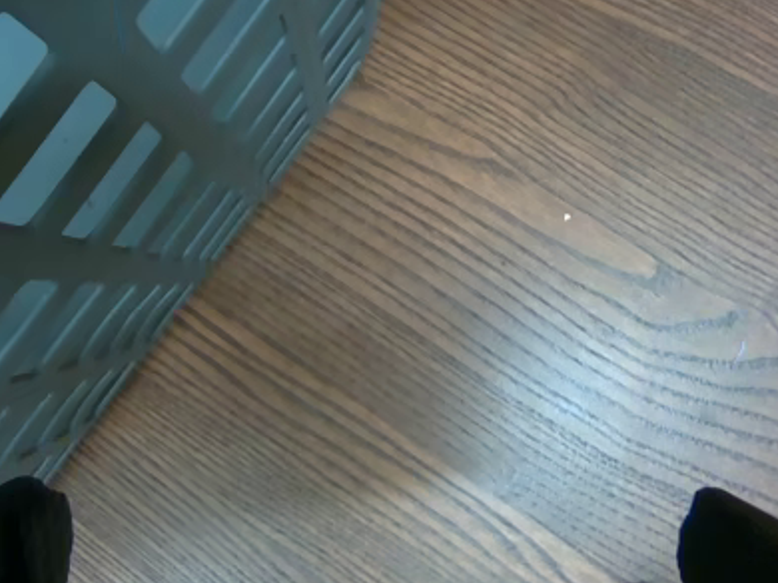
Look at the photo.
Query: pointing at the grey slatted basket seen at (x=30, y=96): required horizontal and vertical move
In inches, please. Digits only. Use signs: + is right and down.
Result: -2.0, -2.2
Query: depth of the grey slatted basket
In inches, please. Digits only.
Result: 3.9
